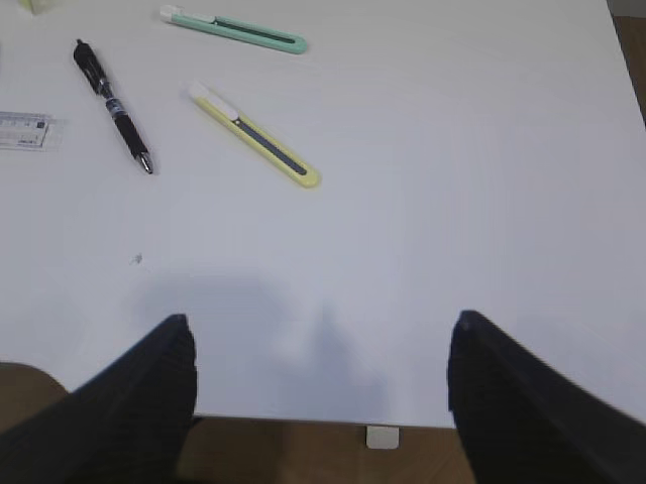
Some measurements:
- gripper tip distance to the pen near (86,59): 14.6 in
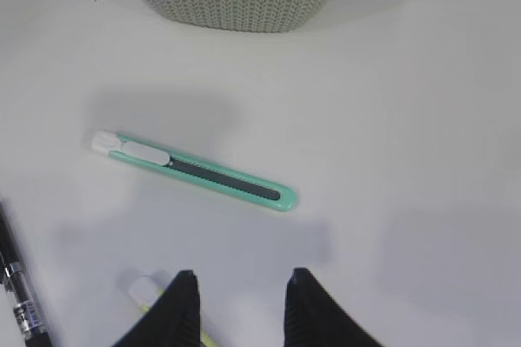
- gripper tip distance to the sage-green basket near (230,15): 8.1 in
